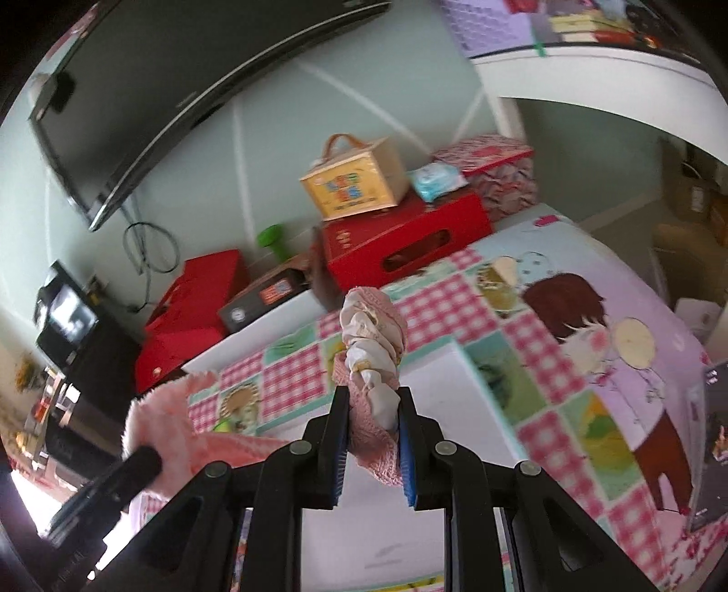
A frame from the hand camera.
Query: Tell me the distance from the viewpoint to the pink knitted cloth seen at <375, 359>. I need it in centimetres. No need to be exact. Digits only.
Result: 12
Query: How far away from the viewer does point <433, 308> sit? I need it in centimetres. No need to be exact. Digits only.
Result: 39
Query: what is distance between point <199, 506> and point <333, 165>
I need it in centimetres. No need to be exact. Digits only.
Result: 60
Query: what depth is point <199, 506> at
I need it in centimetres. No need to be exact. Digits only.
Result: 5
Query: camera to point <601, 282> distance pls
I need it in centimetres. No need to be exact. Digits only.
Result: 27
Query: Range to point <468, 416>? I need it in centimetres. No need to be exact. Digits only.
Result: 27
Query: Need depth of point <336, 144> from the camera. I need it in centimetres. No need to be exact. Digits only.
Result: 57
